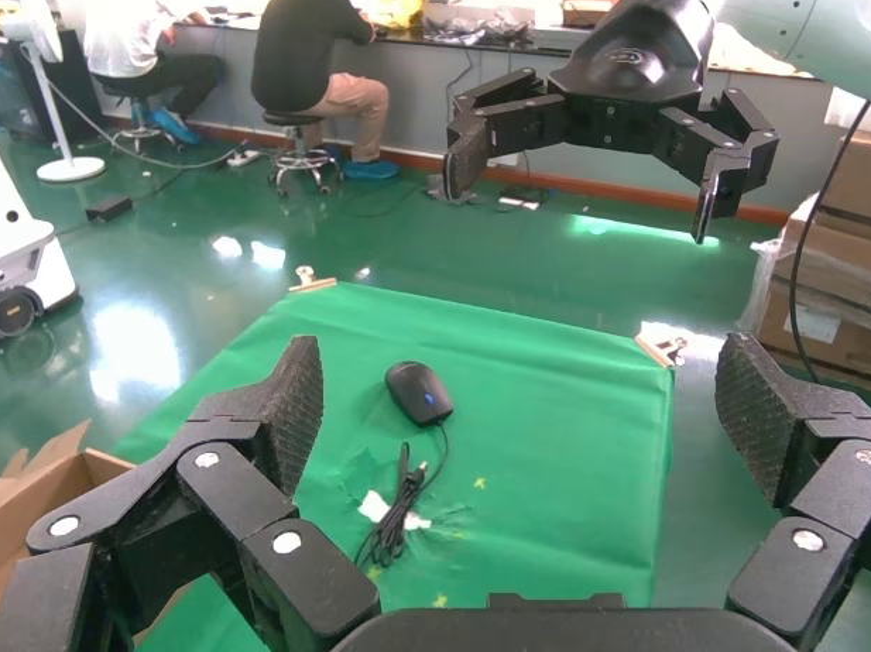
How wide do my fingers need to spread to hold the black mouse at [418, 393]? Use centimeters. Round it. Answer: 6 centimeters
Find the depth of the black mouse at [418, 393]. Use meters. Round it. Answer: 0.73 meters
